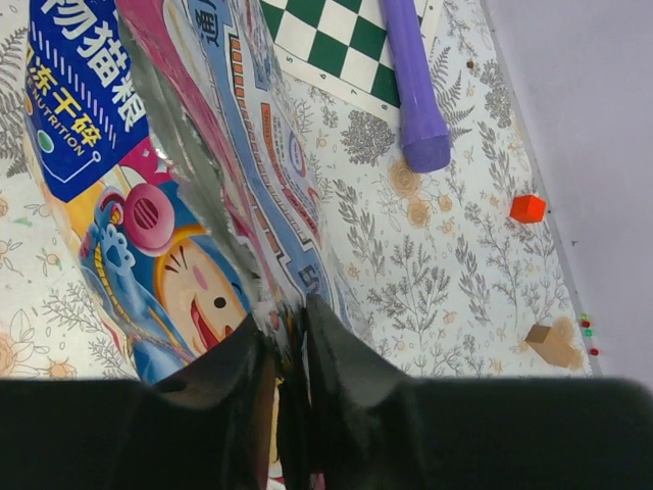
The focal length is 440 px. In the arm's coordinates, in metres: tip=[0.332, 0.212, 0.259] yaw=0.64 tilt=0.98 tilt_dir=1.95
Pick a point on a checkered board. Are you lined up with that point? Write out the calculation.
Checkered board: at (333, 53)
Spot straight below the gripper: (192, 286)
Gap right in the image ≈ 0.138 m
Gap up in the image ≈ 0.232 m
Image right, in the arm's axes = (cos(yaw), sin(yaw)) = (cos(0.64), sin(0.64)) = (0.802, 0.597)
Image up, in the arm's axes = (-sin(yaw), cos(yaw)) = (-0.597, 0.802)
Move = gap right × image right + gap up × image up = 0.138 × (0.802, 0.597) + 0.232 × (-0.597, 0.802) = (-0.028, 0.268) m
New position = tip + move = (0.332, 0.212) + (-0.028, 0.268) = (0.304, 0.480) m
Length of the move = √((-0.028)² + 0.268²) = 0.269 m
Lined up (within 0.02 m)? 0.269 ≥ 0.02, so no
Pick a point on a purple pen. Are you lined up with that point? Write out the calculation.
Purple pen: at (425, 143)
Spot straight below the gripper: (192, 286)
Gap right in the image ≈ 0.220 m
Gap up in the image ≈ 0.138 m
Image right, in the arm's axes = (cos(yaw), sin(yaw)) = (cos(0.64), sin(0.64)) = (0.802, 0.597)
Image up, in the arm's axes = (-sin(yaw), cos(yaw)) = (-0.597, 0.802)
Move = gap right × image right + gap up × image up = 0.220 × (0.802, 0.597) + 0.138 × (-0.597, 0.802) = (0.094, 0.242) m
New position = tip + move = (0.332, 0.212) + (0.094, 0.242) = (0.426, 0.454) m
Length of the move = √(0.094² + 0.242²) = 0.260 m
Lined up (within 0.02 m)? 0.260 ≥ 0.02, so no
